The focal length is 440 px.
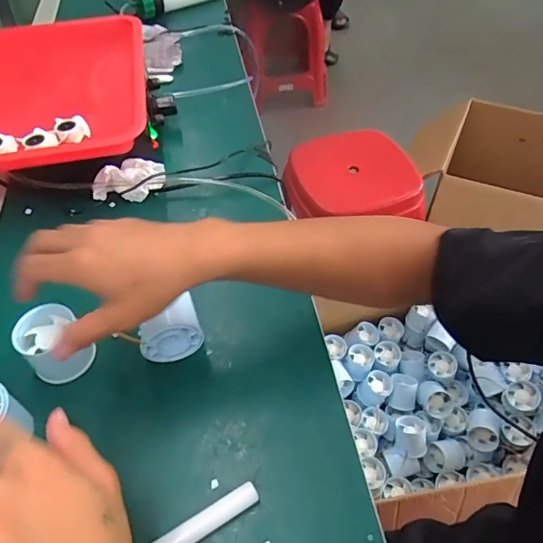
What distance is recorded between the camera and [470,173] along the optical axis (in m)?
1.215

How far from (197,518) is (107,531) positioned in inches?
4.43

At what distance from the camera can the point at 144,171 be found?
53.6cm

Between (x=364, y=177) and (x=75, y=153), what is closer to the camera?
(x=75, y=153)

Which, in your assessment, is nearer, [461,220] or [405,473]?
[405,473]

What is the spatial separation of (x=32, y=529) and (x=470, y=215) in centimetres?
100.7

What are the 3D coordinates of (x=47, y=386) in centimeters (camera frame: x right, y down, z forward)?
(-20.3, 10.4, 40.0)

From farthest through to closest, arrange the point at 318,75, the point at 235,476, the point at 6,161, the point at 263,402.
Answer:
the point at 318,75, the point at 6,161, the point at 263,402, the point at 235,476

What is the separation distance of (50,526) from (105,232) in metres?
0.188

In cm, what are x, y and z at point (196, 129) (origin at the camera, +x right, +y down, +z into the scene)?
(-11.4, -21.7, 67.9)

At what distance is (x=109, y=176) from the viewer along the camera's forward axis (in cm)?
52.9

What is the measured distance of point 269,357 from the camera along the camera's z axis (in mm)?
429

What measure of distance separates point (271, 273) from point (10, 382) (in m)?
0.255

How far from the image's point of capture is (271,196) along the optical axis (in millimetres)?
526

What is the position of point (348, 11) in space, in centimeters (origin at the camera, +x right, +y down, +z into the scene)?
(38.7, -131.5, 224.1)

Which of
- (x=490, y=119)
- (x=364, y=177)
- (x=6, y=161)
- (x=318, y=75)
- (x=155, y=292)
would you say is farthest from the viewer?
(x=318, y=75)

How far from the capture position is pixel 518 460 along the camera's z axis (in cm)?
77.6

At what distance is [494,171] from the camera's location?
1.218 m

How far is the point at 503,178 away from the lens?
123.5cm

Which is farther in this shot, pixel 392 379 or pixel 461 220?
pixel 461 220

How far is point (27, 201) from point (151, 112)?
7.88 inches

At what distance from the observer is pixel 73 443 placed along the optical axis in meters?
0.268

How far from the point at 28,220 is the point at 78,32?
314mm
